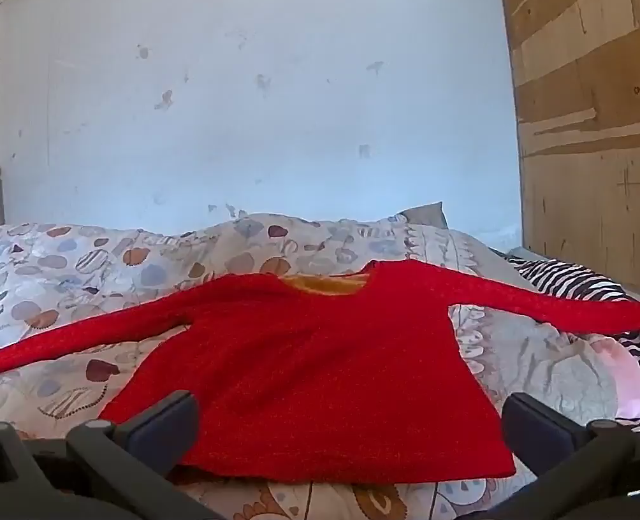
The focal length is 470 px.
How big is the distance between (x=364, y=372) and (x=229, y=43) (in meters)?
1.691

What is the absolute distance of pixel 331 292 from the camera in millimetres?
746

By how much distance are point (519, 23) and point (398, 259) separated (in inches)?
48.79

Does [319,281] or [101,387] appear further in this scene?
[319,281]

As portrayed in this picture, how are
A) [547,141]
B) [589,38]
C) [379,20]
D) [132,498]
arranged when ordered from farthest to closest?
1. [379,20]
2. [547,141]
3. [589,38]
4. [132,498]

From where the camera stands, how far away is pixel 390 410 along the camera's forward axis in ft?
1.112

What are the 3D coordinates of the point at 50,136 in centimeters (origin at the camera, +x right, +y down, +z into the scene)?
(-122.1, -56.5, 184.1)

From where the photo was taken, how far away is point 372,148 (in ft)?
5.786

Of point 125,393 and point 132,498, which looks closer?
point 132,498

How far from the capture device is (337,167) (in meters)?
1.782

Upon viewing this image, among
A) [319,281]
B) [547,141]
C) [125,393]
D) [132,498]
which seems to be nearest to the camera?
[132,498]

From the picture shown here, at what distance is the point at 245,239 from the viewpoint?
3.188 ft

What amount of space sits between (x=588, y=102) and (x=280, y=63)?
44.86 inches

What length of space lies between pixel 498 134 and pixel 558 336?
1.381 metres

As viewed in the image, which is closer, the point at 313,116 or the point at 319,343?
the point at 319,343

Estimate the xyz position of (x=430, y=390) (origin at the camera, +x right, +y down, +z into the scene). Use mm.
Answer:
(88, 104, 361)

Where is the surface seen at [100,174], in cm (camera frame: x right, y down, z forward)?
(-93.9, -37.1, 184.9)

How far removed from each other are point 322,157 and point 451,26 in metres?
0.748

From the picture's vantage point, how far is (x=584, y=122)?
115.1cm

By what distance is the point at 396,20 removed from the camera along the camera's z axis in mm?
1684

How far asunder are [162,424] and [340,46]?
1.837 metres

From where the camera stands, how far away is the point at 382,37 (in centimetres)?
169.9

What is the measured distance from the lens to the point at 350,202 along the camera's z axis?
5.893 ft
